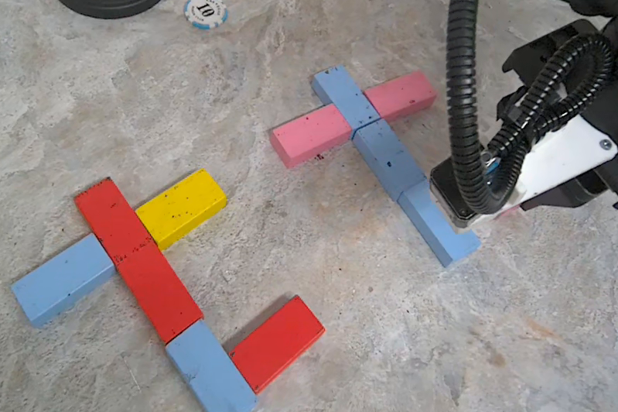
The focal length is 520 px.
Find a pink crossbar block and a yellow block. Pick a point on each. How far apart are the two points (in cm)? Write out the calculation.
Pink crossbar block: pixel (401, 97), depth ~ 44.4 cm
Yellow block: pixel (194, 200), depth ~ 37.5 cm
Gap in the image plane ~ 18.6 cm
Depth gap = 44.4 - 37.5 = 6.9 cm
Distance = sqrt(gap in the image plane**2 + depth gap**2) = sqrt(18.6**2 + 6.9**2) = 19.8 cm
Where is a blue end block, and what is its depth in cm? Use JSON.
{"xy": [209, 372], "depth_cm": 32.0}
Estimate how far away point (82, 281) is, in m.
0.337
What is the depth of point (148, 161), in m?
0.405
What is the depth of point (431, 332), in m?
0.361
